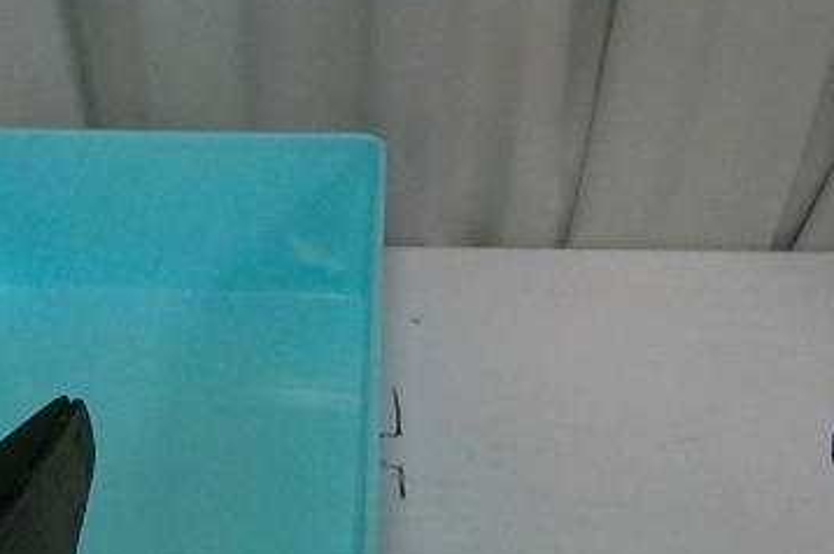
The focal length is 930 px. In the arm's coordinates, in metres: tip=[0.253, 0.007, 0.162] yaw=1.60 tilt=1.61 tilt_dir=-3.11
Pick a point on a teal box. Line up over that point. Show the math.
Teal box: pixel (373, 336)
Going straight down, the gripper lands: below the picture
Error right in the picture ≈ -0.001 m
Error up in the picture ≈ 0.236 m
Picture right, in the arm's axes = (cos(yaw), sin(yaw)) = (cos(1.60), sin(1.60)) = (-0.029, 1.000)
Picture up, in the arm's axes = (-sin(yaw), cos(yaw)) = (-1.000, -0.029)
Move = error right * picture right + error up * picture up = -0.001 * (-0.029, 1.000) + 0.236 * (-1.000, -0.029) = (-0.236, -0.008) m
Goal = tip + move = (0.253, 0.007) + (-0.236, -0.008) = (0.017, -0.001) m
Distance to move = sqrt((-0.236)^2 + (-0.008)^2) = 0.236 m
Lined up before moving (within 0.02 m)? 0.236 >= 0.02, so no
